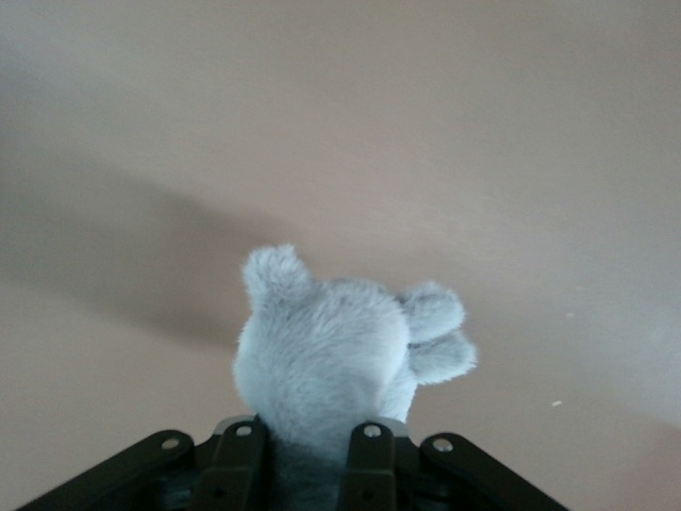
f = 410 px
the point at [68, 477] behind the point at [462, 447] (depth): 173 millimeters
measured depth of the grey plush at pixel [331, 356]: 116 millimeters
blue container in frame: no
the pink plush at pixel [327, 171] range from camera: no pink plush in this image
